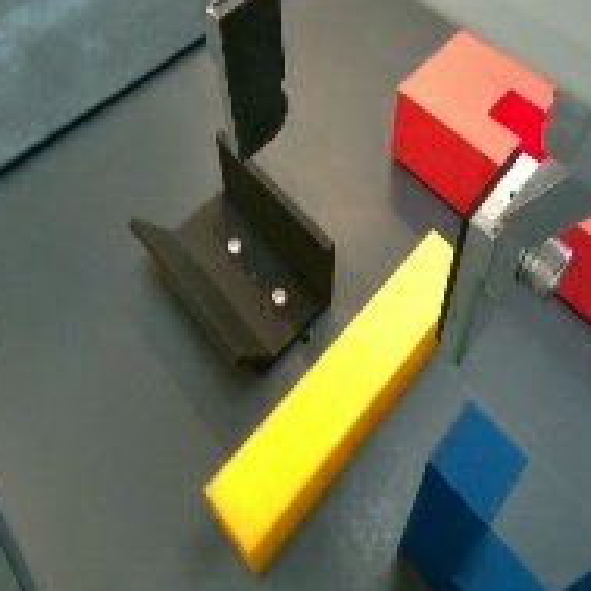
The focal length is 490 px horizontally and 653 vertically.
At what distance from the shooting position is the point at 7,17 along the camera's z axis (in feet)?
1.41

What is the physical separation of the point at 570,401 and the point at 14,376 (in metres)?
0.38

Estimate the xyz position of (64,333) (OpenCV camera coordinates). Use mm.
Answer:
(-166, 20, 358)

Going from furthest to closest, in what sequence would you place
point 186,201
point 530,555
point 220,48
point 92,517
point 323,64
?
1. point 323,64
2. point 186,201
3. point 92,517
4. point 530,555
5. point 220,48

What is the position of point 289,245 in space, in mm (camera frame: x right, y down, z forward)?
(-4, -27, 357)

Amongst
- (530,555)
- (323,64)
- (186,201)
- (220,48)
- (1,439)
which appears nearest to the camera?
(220,48)

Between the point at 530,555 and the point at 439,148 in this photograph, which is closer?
the point at 530,555

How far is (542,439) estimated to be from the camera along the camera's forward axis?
0.995 feet

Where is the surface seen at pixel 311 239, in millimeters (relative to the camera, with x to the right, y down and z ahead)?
(11, -28, 327)

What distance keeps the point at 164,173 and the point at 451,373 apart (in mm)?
269

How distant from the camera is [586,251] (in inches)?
12.43

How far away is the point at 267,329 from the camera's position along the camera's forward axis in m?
0.34

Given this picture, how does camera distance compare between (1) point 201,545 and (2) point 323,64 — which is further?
(2) point 323,64

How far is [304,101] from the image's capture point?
0.47 meters

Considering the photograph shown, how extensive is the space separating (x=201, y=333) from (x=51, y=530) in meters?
0.13

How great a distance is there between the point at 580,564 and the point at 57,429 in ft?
1.08

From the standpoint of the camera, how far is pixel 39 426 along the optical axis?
1.065ft

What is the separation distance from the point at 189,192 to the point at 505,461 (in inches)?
12.04

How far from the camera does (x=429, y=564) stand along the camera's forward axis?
251 millimetres

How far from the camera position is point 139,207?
412 millimetres

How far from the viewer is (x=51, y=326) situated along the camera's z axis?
36.1 cm

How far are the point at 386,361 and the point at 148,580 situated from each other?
0.17m

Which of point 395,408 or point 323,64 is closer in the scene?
point 395,408
